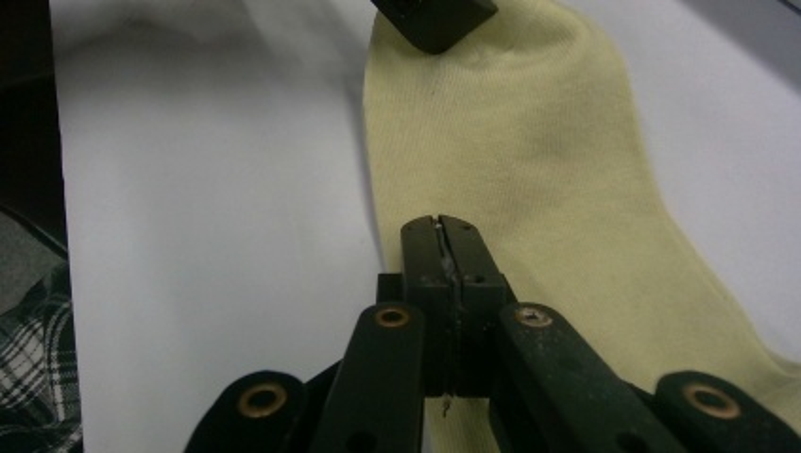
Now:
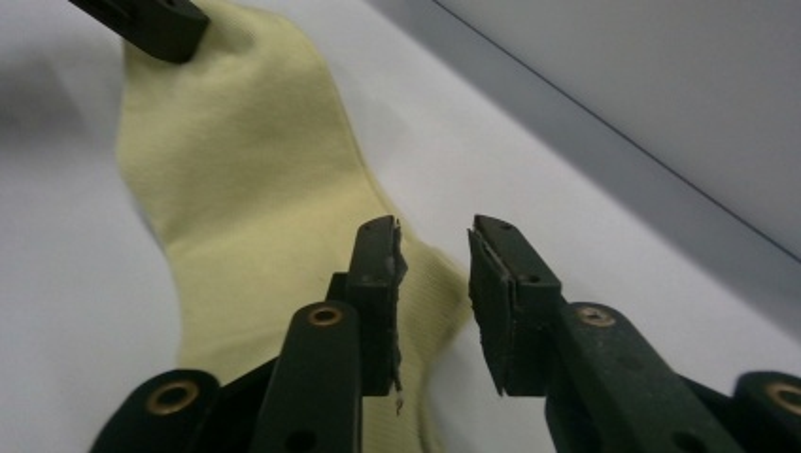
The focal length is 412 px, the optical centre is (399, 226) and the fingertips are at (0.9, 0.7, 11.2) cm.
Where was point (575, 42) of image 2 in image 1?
out of view
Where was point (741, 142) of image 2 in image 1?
out of view
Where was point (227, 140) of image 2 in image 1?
[502, 148]
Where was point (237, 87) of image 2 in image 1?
[527, 86]
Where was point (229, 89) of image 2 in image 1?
[520, 86]
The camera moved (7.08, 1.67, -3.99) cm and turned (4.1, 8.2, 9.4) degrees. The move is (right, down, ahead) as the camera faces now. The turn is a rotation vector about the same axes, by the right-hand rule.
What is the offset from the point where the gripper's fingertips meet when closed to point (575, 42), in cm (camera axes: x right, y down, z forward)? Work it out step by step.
In image 1: out of view, so can't triangulate
Estimated depth ≈ 16.1 cm
Right of the camera = (x - centre x) × depth / focal length = (575 - 399) × 16.1 / 412 = 6.9 cm
Down from the camera = (y - centre y) × depth / focal length = (42 - 226) × 16.1 / 412 = -7.2 cm
Offset = (right, down, depth) - fingertips = (6.9, -7.2, 16.1) - (0.9, 0.7, 11.2) = (6.0, -7.9, 4.9) cm
Between the fingers? no
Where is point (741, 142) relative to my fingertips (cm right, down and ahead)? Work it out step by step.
In image 1: out of view, so can't triangulate
Estimated depth ≈ 13.2 cm
Right of the camera = (x - centre x) × depth / focal length = (741 - 399) × 13.2 / 412 = 11.0 cm
Down from the camera = (y - centre y) × depth / focal length = (142 - 226) × 13.2 / 412 = -2.7 cm
Offset = (right, down, depth) - fingertips = (11.0, -2.7, 13.2) - (0.9, 0.7, 11.2) = (10.1, -3.4, 2.0) cm
Between the fingers? no
